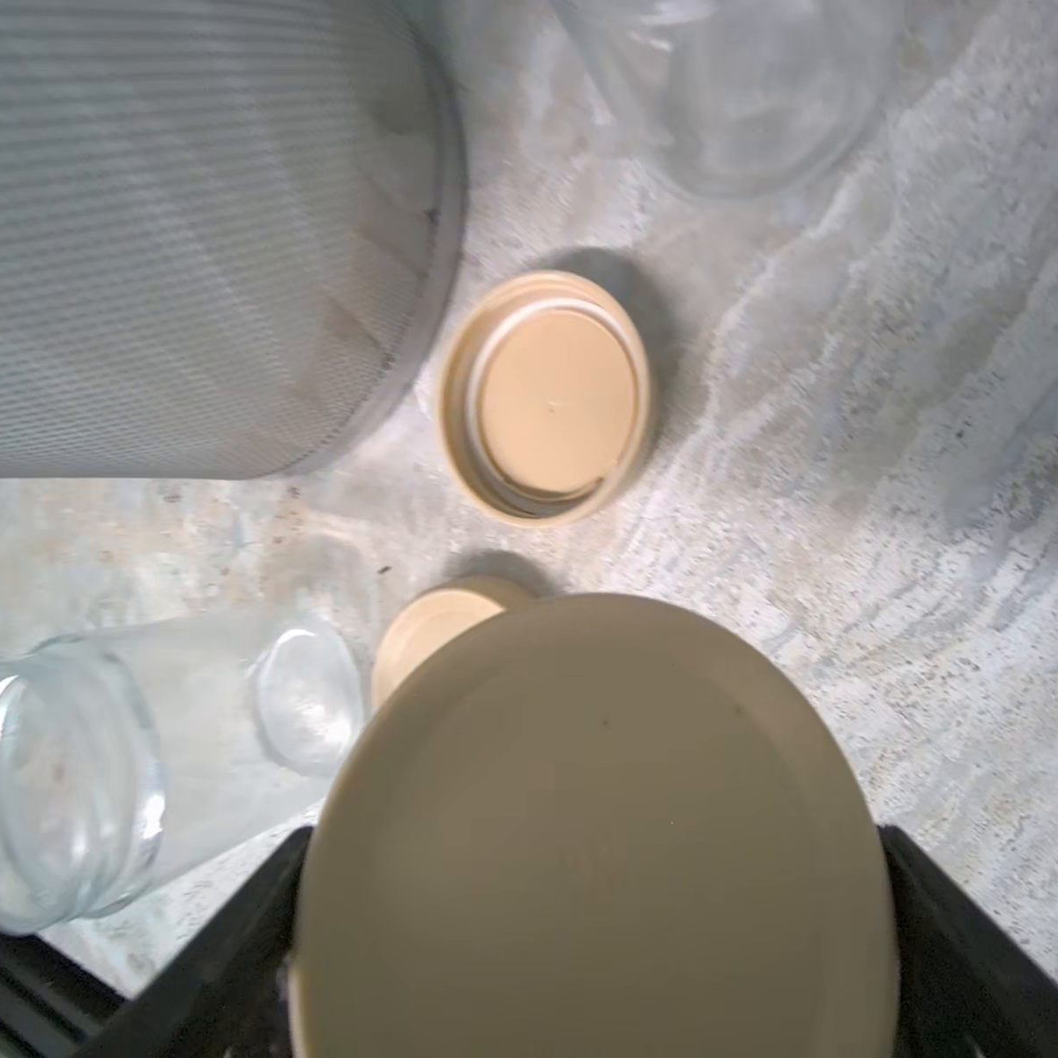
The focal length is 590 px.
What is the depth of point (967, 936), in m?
0.069
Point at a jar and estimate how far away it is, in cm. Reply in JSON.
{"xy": [739, 85], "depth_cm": 20.3}
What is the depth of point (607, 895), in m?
0.075
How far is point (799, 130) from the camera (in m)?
0.195
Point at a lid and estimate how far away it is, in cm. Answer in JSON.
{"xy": [592, 872], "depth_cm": 7.6}
